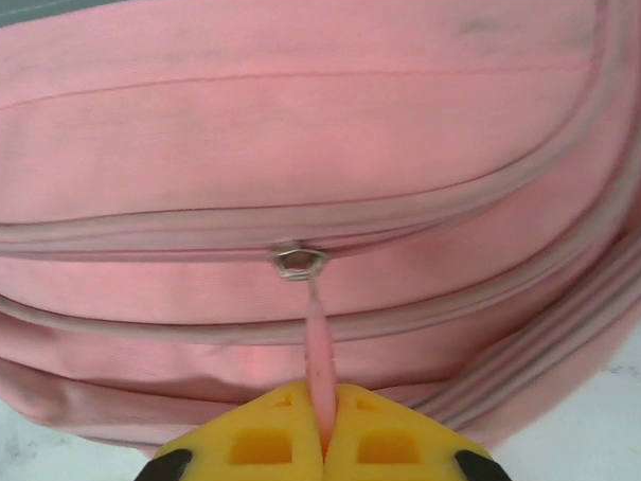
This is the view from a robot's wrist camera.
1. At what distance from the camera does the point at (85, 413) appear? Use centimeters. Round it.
Roughly 15cm.
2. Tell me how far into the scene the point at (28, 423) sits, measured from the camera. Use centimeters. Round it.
Roughly 23cm.
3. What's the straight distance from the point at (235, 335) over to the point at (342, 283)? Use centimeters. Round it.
Roughly 4cm.
